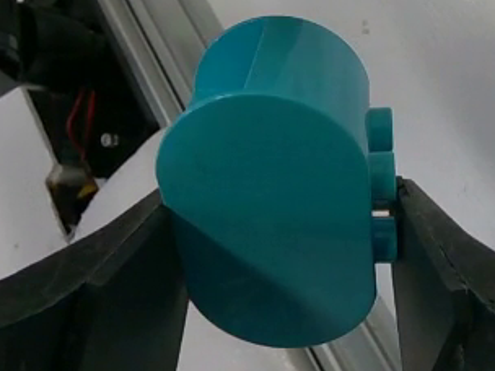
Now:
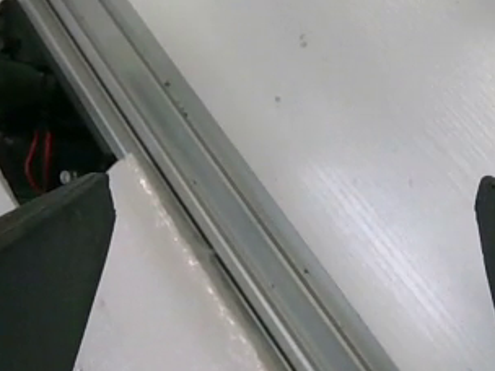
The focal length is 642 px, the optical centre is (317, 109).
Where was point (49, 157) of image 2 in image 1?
[92, 116]
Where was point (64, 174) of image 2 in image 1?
[105, 137]
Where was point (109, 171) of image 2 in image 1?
[151, 139]
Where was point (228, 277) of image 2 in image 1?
hidden
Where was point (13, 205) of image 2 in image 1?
[52, 164]
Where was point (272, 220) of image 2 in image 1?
hidden
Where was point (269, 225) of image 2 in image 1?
hidden
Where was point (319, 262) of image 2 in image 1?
hidden
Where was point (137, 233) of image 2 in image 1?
hidden
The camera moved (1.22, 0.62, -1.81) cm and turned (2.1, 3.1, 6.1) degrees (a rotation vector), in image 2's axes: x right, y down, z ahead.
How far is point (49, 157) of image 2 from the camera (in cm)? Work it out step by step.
Same point in image 1: (92, 116)
Lens distortion: small
Corrected for the turn = (92, 116) rotated by (-2.1, -3.1, -6.1) degrees = (55, 166)
Disparity in y = 166 - 157 = 9 px, too small to triangulate
Depth by eye ≈ 50.0 cm
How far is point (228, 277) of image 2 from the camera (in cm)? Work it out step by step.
Same point in image 1: hidden, so can't triangulate
Depth by eye ≈ 42.6 cm
